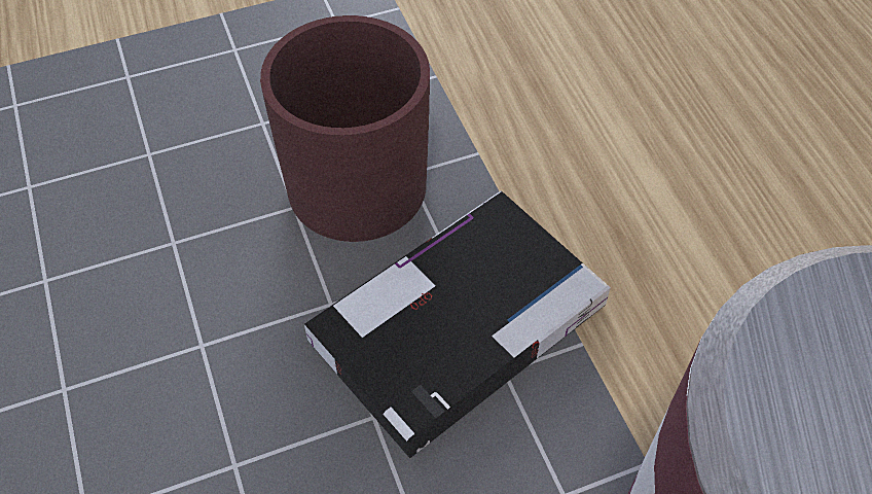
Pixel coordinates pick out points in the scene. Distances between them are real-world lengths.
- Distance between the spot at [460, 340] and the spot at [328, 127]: 0.069 meters
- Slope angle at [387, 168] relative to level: 89 degrees
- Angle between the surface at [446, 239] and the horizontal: 0 degrees
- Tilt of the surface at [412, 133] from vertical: 1 degree
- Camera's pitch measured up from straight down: 35 degrees
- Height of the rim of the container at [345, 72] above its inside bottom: 0.045 meters
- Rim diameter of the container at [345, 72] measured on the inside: 0.043 meters
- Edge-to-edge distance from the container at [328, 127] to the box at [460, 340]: 0.015 meters
